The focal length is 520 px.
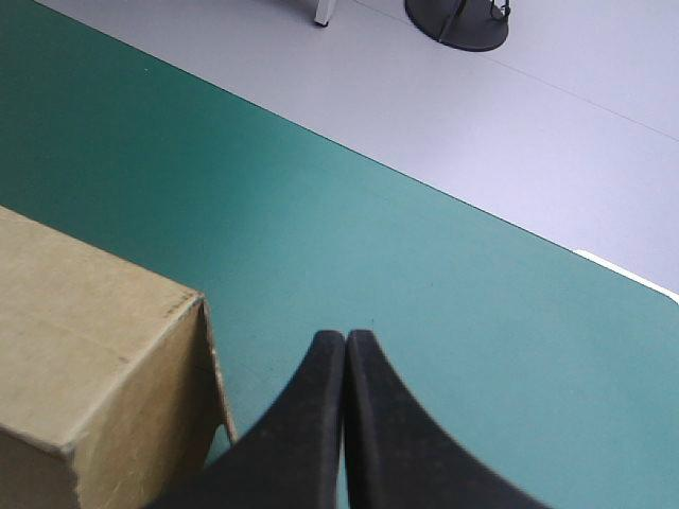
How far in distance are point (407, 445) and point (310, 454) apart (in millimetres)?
14

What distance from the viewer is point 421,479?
66mm

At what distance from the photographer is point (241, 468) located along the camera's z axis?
0.229ft

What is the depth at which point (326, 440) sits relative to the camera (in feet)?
0.254

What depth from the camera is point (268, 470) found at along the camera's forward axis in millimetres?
68

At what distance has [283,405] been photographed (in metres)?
0.087

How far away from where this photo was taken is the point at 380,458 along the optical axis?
0.236 feet

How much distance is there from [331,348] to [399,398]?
2.2cm

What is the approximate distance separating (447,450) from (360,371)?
27mm

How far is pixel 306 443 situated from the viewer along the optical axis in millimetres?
75

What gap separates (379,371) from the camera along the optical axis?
99mm

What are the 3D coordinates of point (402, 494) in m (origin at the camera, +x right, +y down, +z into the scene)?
(0.008, 0.031, 0.062)

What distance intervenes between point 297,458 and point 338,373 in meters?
0.029

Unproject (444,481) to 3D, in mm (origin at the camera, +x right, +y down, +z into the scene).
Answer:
(13, 31, 65)

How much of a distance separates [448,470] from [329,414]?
0.90 inches

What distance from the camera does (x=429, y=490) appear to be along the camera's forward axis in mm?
63

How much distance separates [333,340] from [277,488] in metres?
0.050

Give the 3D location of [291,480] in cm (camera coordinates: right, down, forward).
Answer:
(-0.6, 3.1, 6.5)
